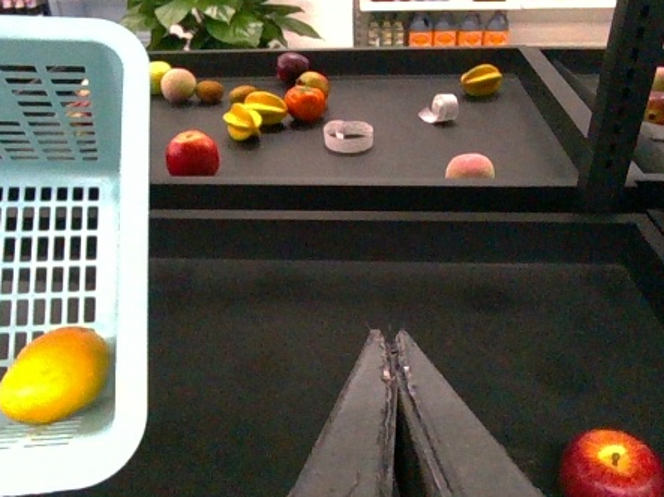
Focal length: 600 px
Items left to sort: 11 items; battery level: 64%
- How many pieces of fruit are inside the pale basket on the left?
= There is one piece of fruit in the basket.
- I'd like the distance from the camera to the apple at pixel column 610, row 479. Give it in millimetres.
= 495
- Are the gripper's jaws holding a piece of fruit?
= No, they're empty.
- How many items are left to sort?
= There are 11 items left to sort.
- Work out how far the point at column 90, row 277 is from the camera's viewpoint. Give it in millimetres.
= 532
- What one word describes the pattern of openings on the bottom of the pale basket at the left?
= Grid
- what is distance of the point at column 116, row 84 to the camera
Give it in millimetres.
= 421
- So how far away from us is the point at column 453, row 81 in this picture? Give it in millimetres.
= 1455
